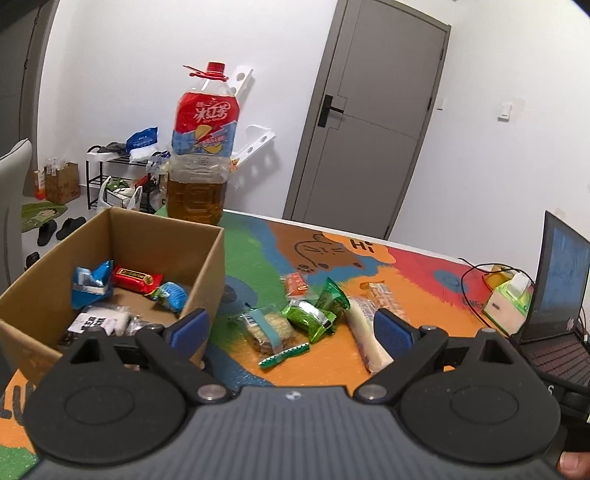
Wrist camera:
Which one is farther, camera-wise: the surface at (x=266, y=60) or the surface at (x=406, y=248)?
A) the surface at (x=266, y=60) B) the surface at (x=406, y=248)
A
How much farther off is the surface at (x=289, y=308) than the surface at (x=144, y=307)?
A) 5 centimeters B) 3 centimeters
A
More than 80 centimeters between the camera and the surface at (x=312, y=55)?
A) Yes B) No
A
